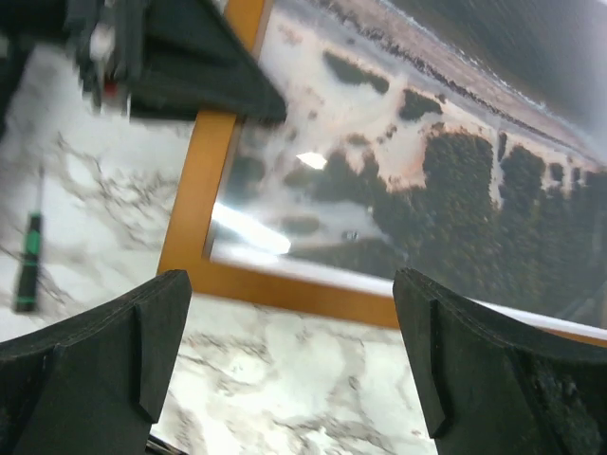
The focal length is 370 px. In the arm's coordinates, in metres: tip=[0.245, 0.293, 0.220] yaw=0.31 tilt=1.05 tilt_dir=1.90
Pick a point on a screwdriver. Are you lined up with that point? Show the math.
Screwdriver: pixel (26, 299)
Going straight down, the gripper lands at: (297, 283)
Error right in the picture ~ -0.267 m
Error up in the picture ~ -0.009 m
Picture right, in the arm's axes = (cos(yaw), sin(yaw)) = (cos(0.31), sin(0.31)) = (0.952, 0.305)
Picture up, in the arm's axes = (-sin(yaw), cos(yaw)) = (-0.305, 0.952)
Move = error right * picture right + error up * picture up = -0.267 * (0.952, 0.305) + (-0.009) * (-0.305, 0.952) = (-0.251, -0.090) m
New position = tip + move = (0.245, 0.293) + (-0.251, -0.090) = (-0.006, 0.203) m
Length of the move = sqrt((-0.251)**2 + (-0.090)**2) = 0.267 m
Lined up (within 0.02 m)? 0.267 >= 0.02, so no
